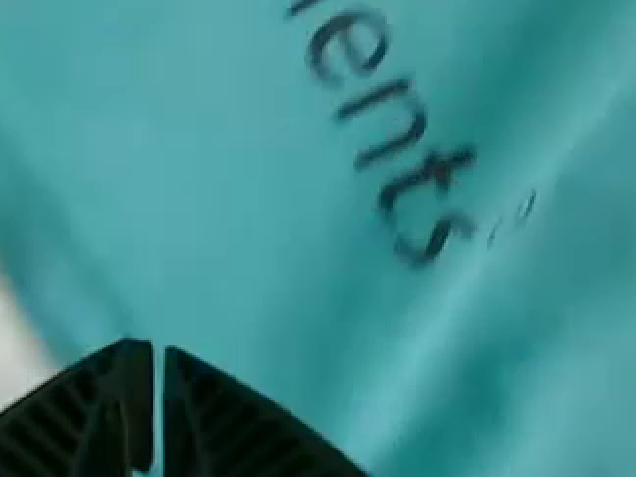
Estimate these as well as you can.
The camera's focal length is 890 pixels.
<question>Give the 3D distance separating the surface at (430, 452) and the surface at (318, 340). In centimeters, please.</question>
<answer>Close to 3.3 cm.</answer>
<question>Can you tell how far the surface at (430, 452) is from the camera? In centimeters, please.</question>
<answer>The surface at (430, 452) sits about 17.9 cm away.</answer>
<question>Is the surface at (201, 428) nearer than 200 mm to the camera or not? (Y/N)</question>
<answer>Y.</answer>
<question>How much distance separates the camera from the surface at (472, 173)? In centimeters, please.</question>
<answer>The depth is 17.0 cm.</answer>
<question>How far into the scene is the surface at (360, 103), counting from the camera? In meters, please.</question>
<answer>That's 0.162 m.</answer>
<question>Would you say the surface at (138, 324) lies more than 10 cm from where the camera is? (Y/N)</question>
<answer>Y.</answer>
